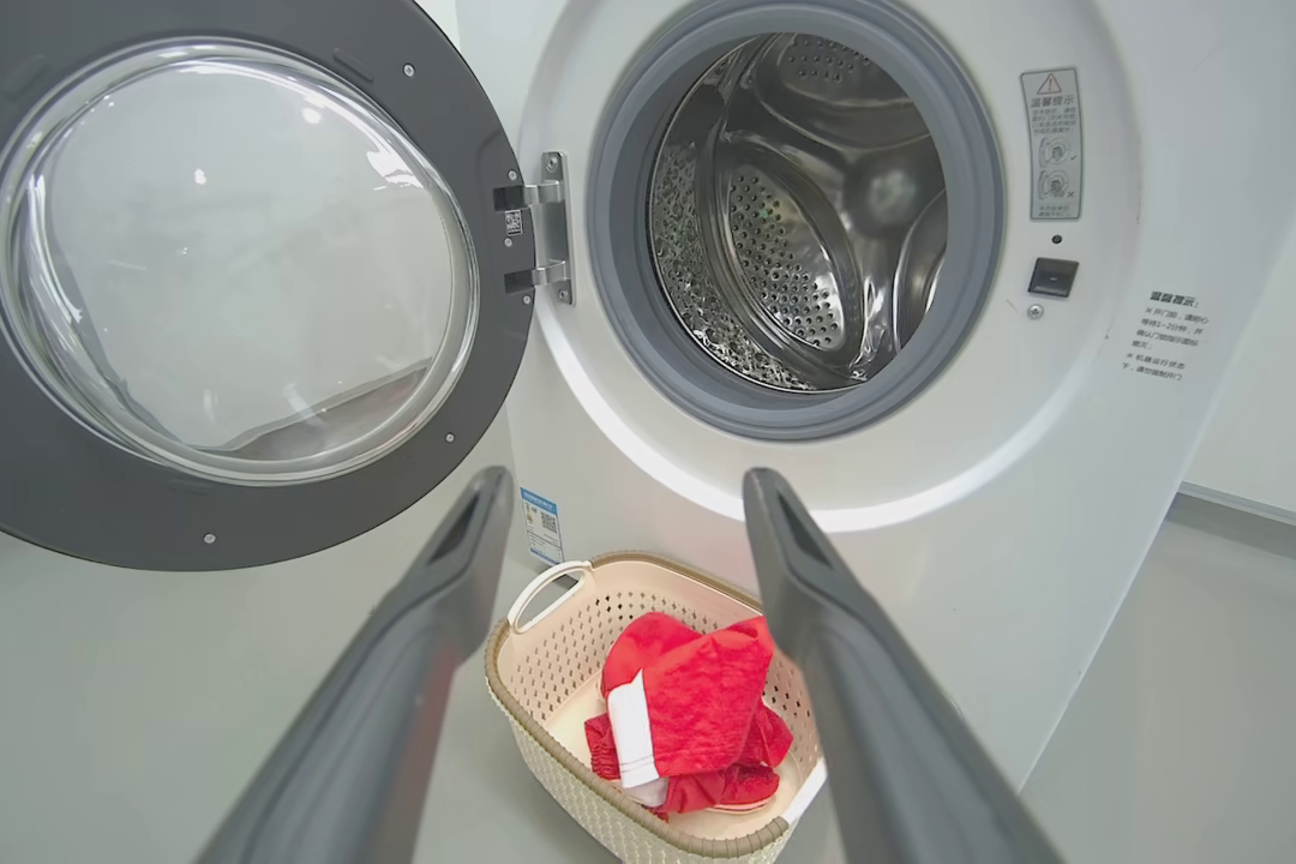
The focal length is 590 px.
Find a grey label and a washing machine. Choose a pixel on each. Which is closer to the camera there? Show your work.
Grey label: at (1050, 88), depth ≈ 29.6 cm
Washing machine: at (837, 241), depth ≈ 76.4 cm
Depths: 29.6 < 76.4
Answer: grey label
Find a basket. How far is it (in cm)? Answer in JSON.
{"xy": [549, 652], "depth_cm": 57.8}
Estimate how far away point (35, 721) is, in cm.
62.6
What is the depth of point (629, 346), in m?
0.548
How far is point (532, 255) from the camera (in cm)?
53.1
